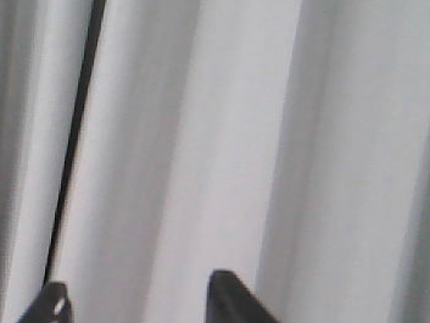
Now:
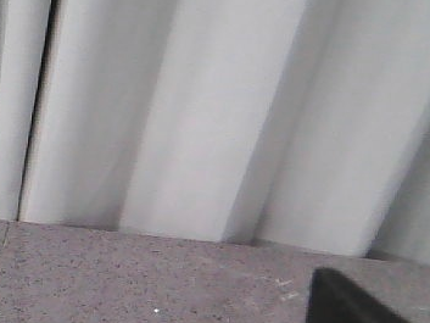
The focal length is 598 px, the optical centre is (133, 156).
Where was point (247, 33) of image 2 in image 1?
[220, 258]
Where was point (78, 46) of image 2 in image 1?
[74, 276]
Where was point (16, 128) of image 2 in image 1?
out of view
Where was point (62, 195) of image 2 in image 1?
out of view
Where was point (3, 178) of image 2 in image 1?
out of view
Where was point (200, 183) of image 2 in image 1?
out of view
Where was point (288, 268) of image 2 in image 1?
out of view
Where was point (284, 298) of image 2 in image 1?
out of view
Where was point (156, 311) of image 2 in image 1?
out of view
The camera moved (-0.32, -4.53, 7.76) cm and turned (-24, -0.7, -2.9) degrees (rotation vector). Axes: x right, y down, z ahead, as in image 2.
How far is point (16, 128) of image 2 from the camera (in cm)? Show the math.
Same point in image 1: out of view, so can't triangulate
Depth by eye ≈ 60.5 cm
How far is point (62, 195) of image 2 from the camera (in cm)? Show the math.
Same point in image 1: out of view, so can't triangulate
Depth by eye ≈ 66.0 cm
